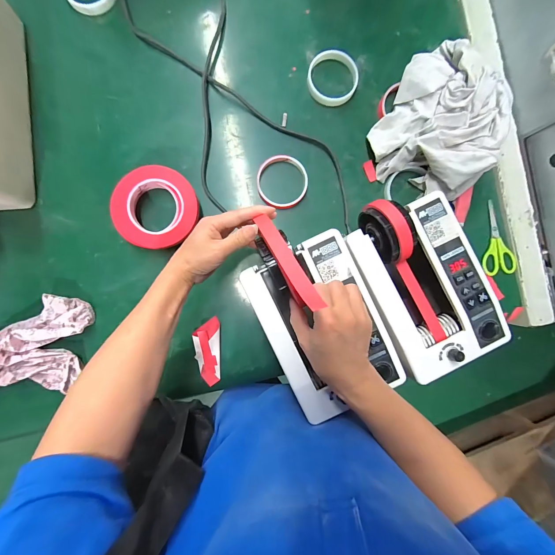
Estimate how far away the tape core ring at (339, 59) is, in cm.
46.8
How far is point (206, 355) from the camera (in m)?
0.454
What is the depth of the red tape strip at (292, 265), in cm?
27.2
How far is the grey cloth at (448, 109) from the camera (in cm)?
45.0
